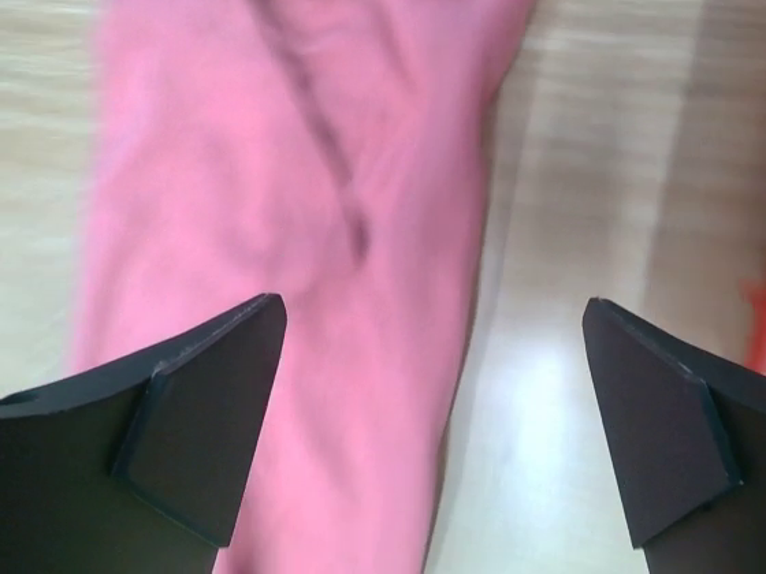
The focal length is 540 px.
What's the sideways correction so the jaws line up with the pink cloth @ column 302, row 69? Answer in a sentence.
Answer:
The left-right offset of the pink cloth @ column 302, row 69 with respect to the end effector is 0.059 m to the left.
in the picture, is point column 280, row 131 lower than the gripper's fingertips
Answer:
No.
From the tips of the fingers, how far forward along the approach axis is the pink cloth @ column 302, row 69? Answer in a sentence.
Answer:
Along the gripper's pointing direction, the pink cloth @ column 302, row 69 lies ahead of the fingertips by 0.133 m.
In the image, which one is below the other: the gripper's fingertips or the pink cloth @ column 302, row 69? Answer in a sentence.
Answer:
The gripper's fingertips appear below the pink cloth @ column 302, row 69 in the image.
